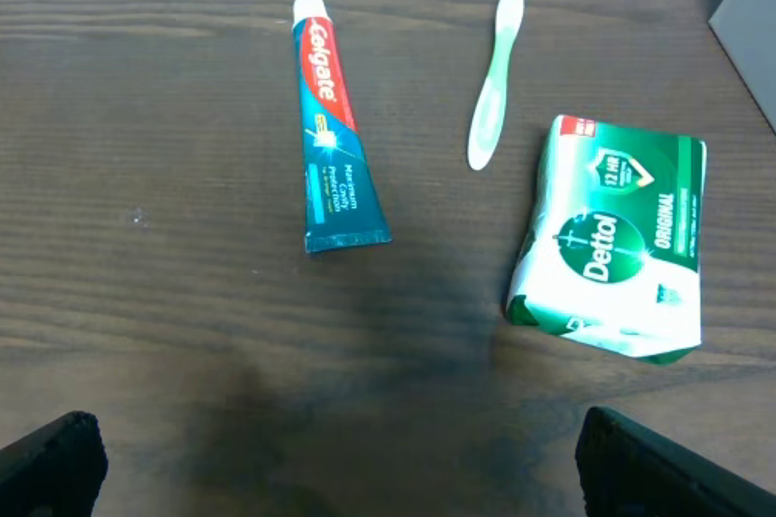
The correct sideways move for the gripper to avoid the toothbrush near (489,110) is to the left.
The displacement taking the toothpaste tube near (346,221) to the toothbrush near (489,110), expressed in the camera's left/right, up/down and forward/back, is 0.066 meters right, 0.053 meters up and 0.025 meters forward.
